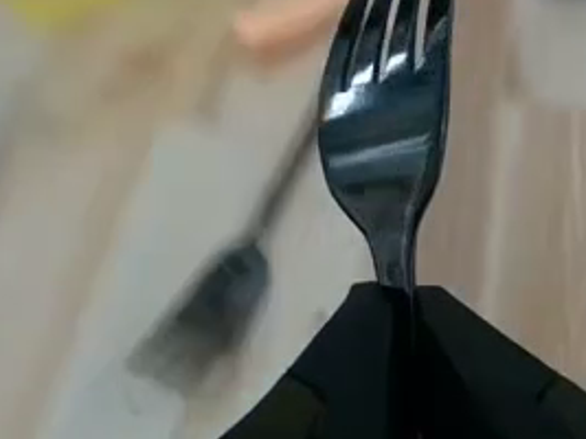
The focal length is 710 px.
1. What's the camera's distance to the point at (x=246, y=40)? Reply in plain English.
The camera sees the point at (x=246, y=40) at a depth of 29.0 cm.
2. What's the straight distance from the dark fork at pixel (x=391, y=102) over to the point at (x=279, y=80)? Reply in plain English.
The vector from the dark fork at pixel (x=391, y=102) to the point at (x=279, y=80) has a length of 17.9 cm.
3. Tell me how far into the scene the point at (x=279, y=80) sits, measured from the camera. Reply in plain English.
The depth at the point at (x=279, y=80) is 28.5 cm.
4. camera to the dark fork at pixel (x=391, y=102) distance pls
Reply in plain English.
The dark fork at pixel (x=391, y=102) appears at a camera distance of 11.2 cm.
